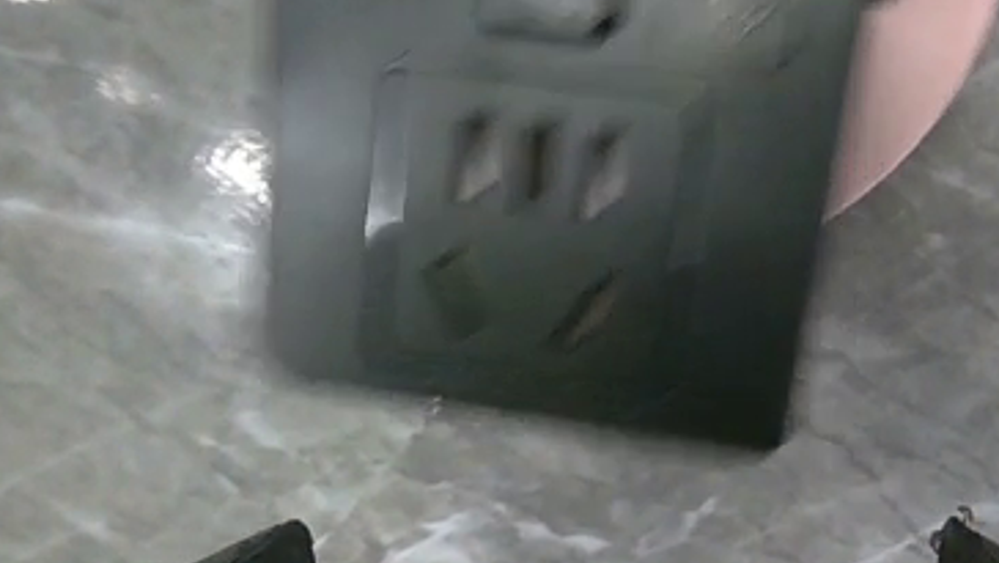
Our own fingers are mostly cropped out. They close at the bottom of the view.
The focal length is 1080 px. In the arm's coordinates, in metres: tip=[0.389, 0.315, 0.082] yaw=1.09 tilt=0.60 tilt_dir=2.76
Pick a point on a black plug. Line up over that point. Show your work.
Black plug: pixel (553, 149)
Spot straight below the gripper: (654, 419)
Error right in the picture ≈ -0.002 m
Error up in the picture ≈ 0.055 m
Picture right, in the arm's axes = (cos(yaw), sin(yaw)) = (cos(1.09), sin(1.09)) = (0.462, 0.887)
Picture up, in the arm's axes = (-sin(yaw), cos(yaw)) = (-0.887, 0.462)
Move = error right × picture right + error up × picture up = -0.002 × (0.462, 0.887) + 0.055 × (-0.887, 0.462) = (-0.050, 0.024) m
Goal = tip + move = (0.389, 0.315) + (-0.050, 0.024) = (0.339, 0.339) m
Length of the move = √((-0.050)² + 0.024²) = 0.055 m
Lined up before the move (within 0.02 m)? 0.055 ≥ 0.02, so no
